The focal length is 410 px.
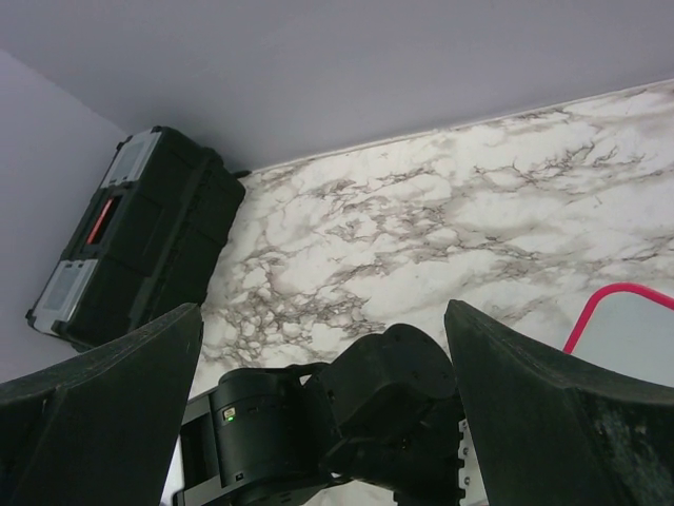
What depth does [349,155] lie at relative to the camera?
2.481 ft

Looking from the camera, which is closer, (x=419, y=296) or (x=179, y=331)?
(x=179, y=331)

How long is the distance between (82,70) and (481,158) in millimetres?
696

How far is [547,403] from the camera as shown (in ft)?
0.262

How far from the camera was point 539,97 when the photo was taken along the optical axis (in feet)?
1.875

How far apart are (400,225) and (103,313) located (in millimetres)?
473

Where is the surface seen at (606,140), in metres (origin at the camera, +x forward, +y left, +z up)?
(0.505, -0.329, 0.141)

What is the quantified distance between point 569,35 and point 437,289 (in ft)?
1.116

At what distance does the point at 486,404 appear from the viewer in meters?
0.113

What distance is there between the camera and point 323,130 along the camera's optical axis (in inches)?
29.09

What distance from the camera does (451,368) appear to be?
272mm

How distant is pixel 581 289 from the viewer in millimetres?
445

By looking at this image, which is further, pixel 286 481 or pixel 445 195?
pixel 445 195

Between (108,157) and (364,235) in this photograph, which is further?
(108,157)

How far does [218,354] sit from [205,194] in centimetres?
29.6

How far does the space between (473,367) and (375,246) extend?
0.509 meters

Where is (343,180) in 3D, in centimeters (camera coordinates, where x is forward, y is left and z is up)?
(73.2, -0.7, 13.1)

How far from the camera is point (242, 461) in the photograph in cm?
23.4

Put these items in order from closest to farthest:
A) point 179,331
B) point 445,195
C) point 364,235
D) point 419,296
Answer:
1. point 179,331
2. point 419,296
3. point 445,195
4. point 364,235

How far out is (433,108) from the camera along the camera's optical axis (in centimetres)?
63.4

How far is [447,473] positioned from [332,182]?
1.768ft

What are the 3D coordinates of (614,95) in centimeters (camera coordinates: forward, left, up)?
(52.6, -35.4, 20.6)

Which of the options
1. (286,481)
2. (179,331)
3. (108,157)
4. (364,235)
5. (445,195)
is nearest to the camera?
(179,331)
